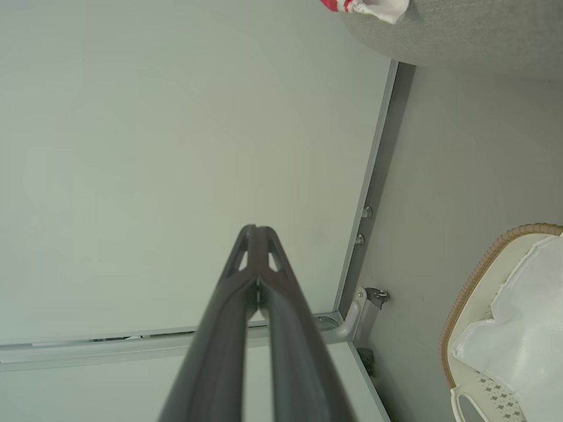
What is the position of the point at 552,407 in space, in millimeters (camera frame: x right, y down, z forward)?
(372, 267, 384)

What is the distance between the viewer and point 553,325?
393 mm

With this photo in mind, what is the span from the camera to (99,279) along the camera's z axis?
30.09 inches

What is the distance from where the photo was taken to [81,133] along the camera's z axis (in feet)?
1.96

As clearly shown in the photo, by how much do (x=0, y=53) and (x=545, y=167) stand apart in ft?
3.25

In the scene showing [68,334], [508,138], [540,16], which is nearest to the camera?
[540,16]

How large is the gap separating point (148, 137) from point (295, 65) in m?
0.38

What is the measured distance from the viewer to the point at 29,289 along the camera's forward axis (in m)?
0.72

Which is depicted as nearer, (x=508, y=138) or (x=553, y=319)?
(x=553, y=319)

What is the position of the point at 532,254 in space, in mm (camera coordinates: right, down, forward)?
(298, 52, 359)

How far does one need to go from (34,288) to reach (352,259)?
101.7cm

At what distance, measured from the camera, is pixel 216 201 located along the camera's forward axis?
761 millimetres

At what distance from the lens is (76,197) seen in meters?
0.65

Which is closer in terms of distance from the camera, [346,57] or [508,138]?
[508,138]

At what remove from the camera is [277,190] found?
800 millimetres

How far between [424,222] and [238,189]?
487 millimetres

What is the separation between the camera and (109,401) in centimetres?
71.8

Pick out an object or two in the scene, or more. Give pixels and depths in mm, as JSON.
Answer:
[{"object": "seat", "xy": [488, 29], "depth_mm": 222}]
